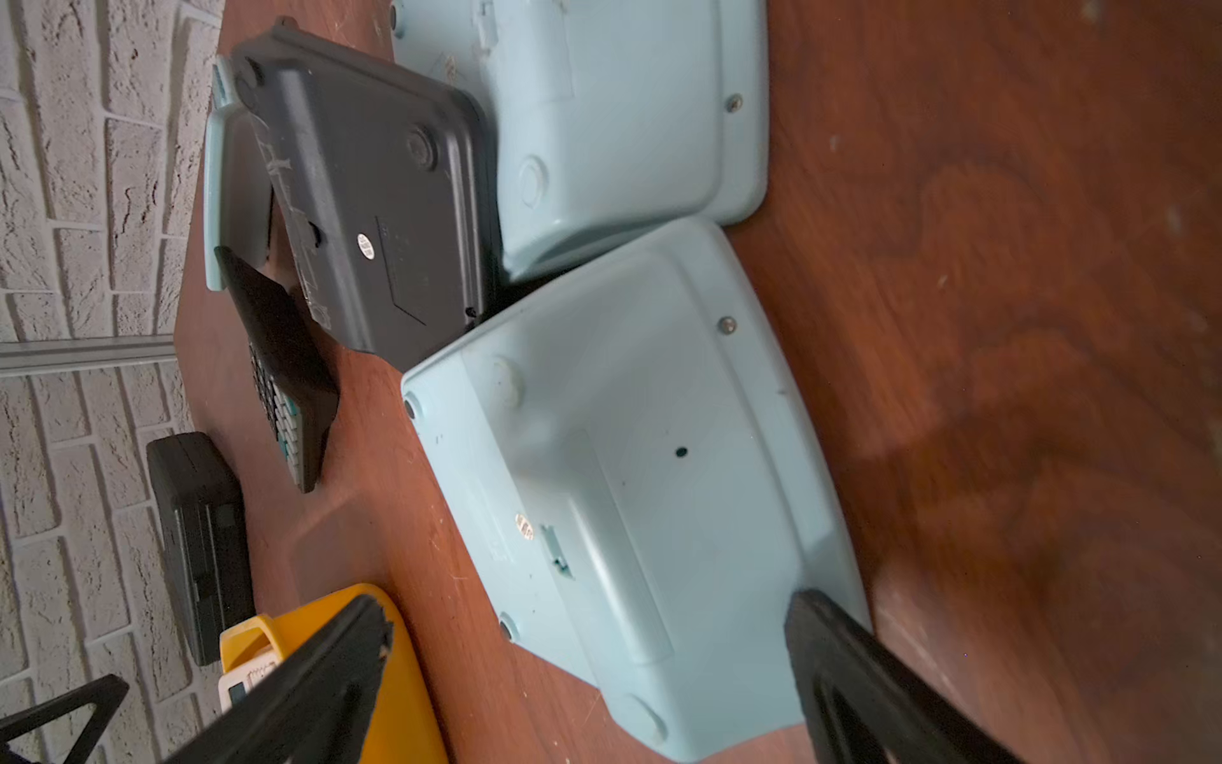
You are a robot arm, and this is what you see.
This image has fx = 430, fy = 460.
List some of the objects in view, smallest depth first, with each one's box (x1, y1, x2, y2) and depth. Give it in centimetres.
- black plastic case: [232, 18, 500, 371]; 13.6 cm
- black plastic case: [216, 247, 339, 493]; 28.1 cm
- black plastic case: [146, 432, 255, 666]; 49.9 cm

